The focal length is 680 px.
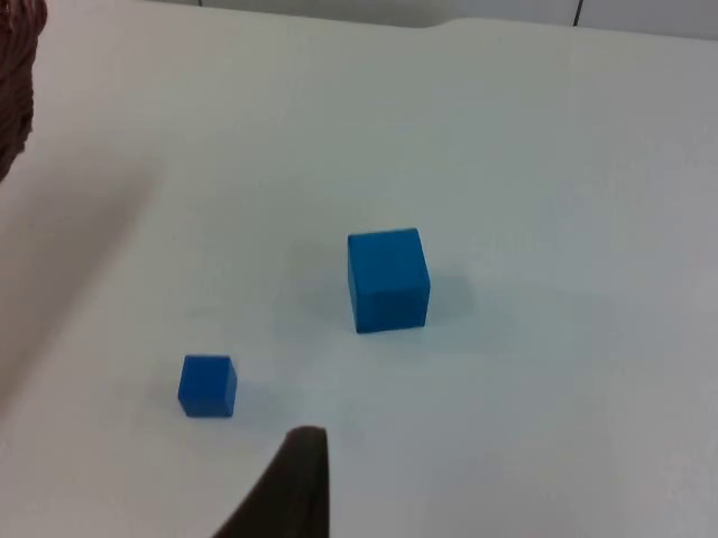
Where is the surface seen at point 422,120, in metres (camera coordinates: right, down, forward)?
(0.058, -0.152, 0.617)

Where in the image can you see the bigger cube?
(389,281)

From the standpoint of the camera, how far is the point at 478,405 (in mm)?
442

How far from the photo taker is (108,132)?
2.011 ft

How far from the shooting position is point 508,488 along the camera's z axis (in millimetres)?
409

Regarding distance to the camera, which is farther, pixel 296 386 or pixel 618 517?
pixel 296 386

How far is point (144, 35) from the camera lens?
0.706 meters

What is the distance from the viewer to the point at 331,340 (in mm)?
475

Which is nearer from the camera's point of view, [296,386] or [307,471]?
[307,471]

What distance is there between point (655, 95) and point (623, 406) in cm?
33.3

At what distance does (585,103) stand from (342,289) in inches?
11.93

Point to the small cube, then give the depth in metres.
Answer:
(208, 387), 0.419 metres

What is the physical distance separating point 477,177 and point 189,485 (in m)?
0.332

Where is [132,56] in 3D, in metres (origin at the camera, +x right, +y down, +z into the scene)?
(-0.222, -0.231, 0.683)

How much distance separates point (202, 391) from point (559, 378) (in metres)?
0.231

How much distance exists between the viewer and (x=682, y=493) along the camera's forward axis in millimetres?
406

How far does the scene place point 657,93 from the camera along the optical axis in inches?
24.97

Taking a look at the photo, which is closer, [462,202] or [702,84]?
[462,202]

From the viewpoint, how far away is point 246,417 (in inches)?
17.31
